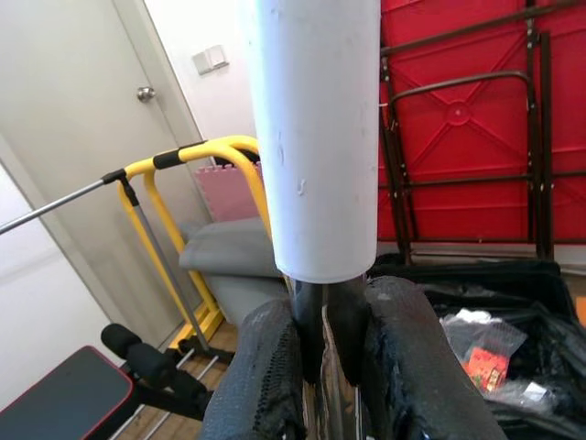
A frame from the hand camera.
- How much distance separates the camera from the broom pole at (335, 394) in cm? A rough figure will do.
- 8 cm
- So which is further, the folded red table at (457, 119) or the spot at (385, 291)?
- The folded red table at (457, 119)
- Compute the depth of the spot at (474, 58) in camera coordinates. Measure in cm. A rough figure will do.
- 89 cm
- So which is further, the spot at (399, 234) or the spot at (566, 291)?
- The spot at (399, 234)
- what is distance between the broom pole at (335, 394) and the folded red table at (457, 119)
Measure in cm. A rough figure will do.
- 103 cm
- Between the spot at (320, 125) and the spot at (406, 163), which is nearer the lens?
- The spot at (320, 125)
